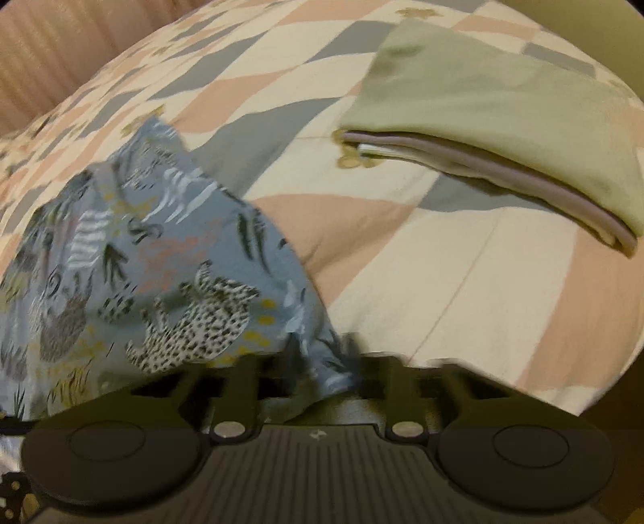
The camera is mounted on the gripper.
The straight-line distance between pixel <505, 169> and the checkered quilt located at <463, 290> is 8.9 cm.
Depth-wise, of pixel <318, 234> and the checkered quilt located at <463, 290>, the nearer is the checkered quilt located at <463, 290>.
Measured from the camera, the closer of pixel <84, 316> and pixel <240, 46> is pixel <84, 316>.
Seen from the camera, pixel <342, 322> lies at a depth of 16.0 cm.
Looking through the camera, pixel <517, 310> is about 14.1 cm away.
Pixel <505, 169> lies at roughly 16.0 cm from the camera.
